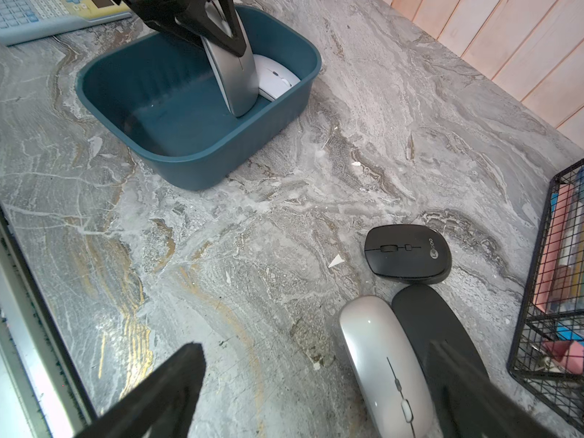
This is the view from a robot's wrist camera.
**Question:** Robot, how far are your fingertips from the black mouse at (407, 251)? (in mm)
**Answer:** 184mm away.

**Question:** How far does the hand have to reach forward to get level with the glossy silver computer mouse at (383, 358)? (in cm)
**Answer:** Approx. 7.4cm.

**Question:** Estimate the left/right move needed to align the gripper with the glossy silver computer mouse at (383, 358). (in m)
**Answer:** 0.055m right to line up with the glossy silver computer mouse at (383, 358).

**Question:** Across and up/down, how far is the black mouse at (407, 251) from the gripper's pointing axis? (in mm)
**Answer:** Aligning the claw with the black mouse at (407, 251) in the end effector's frame takes 91mm right and 56mm down.

